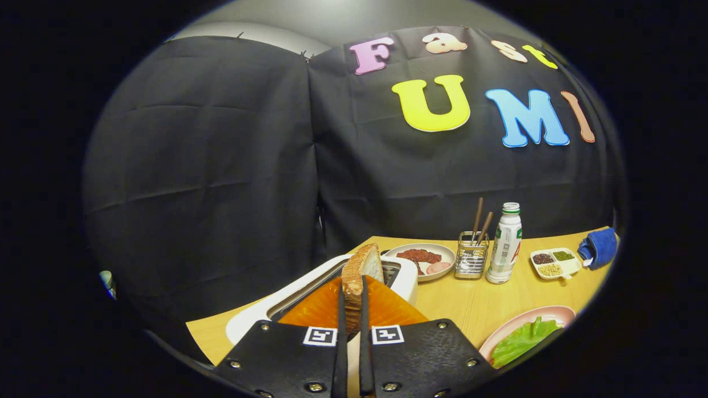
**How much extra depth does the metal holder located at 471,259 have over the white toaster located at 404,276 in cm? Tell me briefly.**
About 16.3 cm further away.

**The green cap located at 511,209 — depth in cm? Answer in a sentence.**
The green cap located at 511,209 sits about 26.8 cm away.

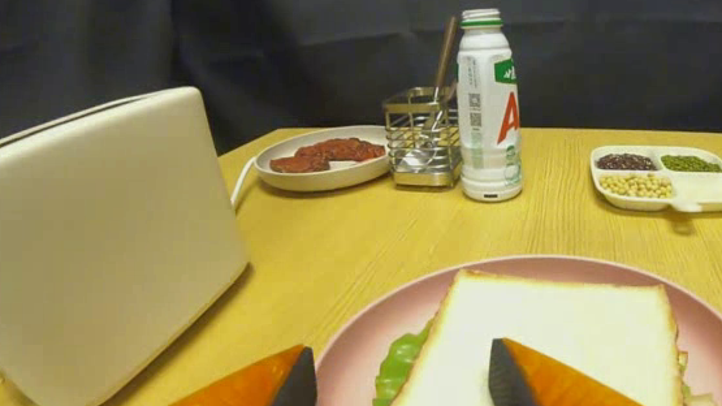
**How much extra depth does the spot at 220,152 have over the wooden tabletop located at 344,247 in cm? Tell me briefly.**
About 62.2 cm further away.

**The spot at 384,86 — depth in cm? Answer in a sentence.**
The spot at 384,86 sits about 76.8 cm away.

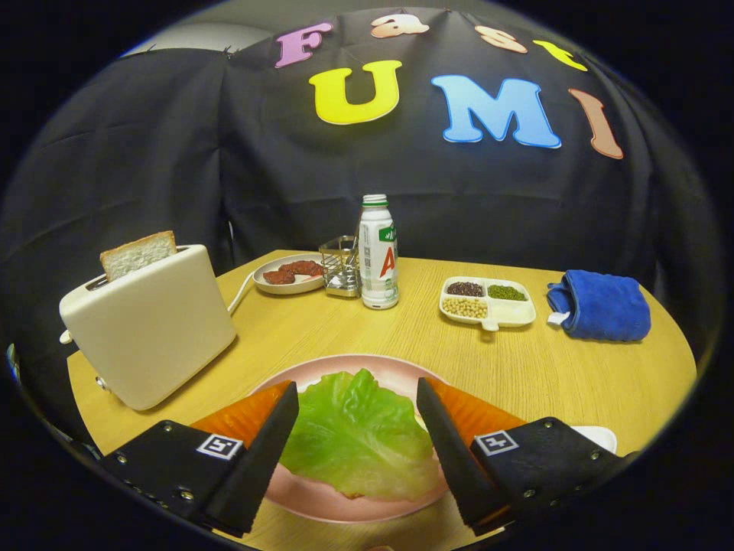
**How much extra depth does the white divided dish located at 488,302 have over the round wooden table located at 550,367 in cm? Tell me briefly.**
About 14.7 cm further away.

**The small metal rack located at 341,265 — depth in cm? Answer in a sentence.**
The small metal rack located at 341,265 sits about 45.8 cm away.

